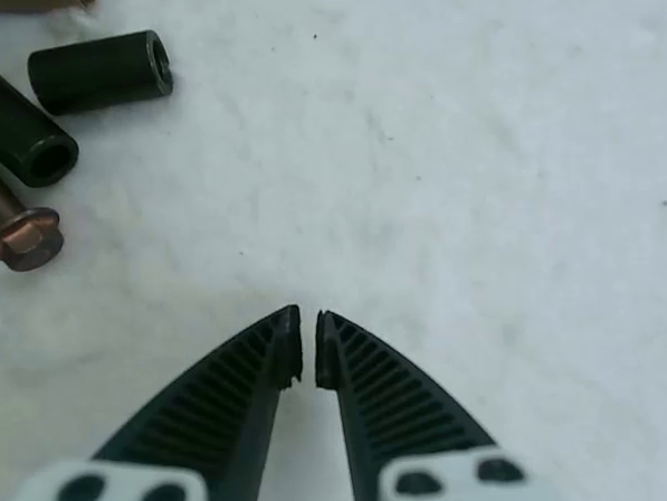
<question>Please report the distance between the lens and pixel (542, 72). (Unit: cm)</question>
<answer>16.6 cm</answer>
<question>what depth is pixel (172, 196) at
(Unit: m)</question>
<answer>0.165 m</answer>
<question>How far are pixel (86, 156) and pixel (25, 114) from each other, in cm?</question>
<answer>2.1 cm</answer>
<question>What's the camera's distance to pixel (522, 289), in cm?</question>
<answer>16.0 cm</answer>
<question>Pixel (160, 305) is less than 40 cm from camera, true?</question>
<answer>Yes</answer>
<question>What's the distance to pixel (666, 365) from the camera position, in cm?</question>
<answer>15.8 cm</answer>
